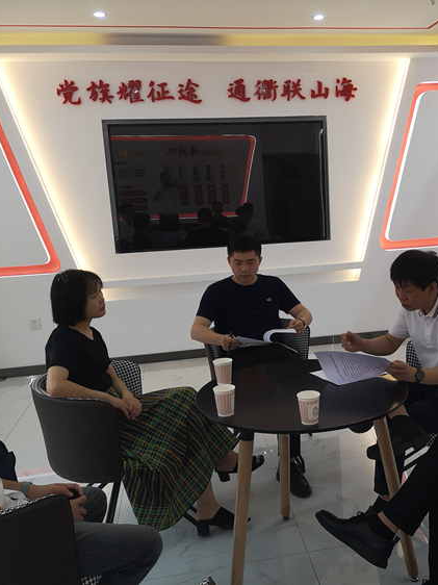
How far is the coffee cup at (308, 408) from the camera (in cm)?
199.2
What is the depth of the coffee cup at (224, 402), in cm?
210.3
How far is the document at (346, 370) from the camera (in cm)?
245.0
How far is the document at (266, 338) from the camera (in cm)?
295.3
